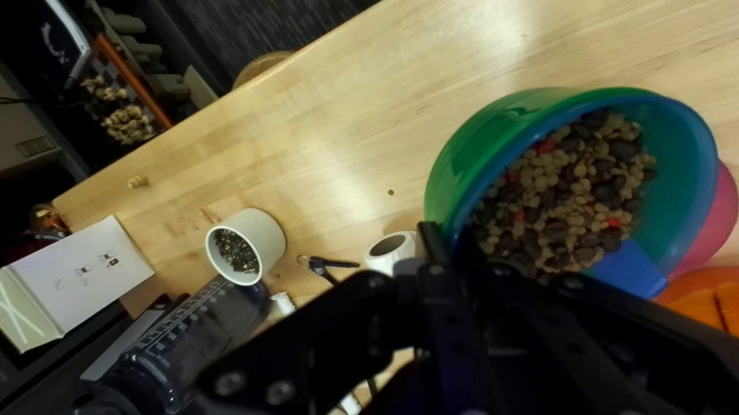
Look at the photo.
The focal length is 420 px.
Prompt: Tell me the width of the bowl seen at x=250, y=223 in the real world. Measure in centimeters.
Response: I'd say 9.5 cm.

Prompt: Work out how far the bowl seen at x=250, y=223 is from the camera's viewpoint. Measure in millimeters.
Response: Looks like 502 mm.

